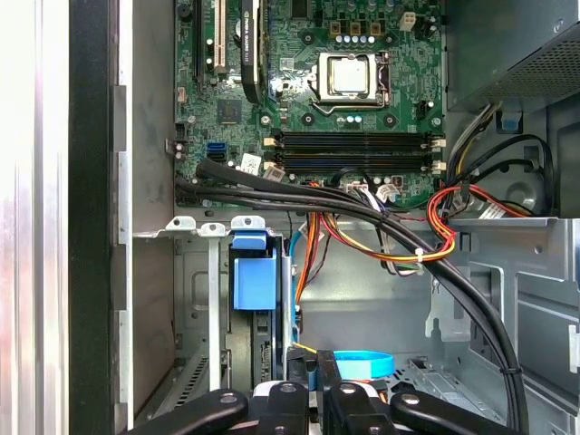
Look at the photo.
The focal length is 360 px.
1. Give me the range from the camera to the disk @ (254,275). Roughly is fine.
18 centimeters.
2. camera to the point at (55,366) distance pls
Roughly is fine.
33 centimeters.
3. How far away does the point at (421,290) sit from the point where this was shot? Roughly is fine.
35 centimeters.
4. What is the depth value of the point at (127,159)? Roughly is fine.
17 centimeters.
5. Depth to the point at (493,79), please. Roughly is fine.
27 centimeters.
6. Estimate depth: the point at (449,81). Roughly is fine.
34 centimeters.
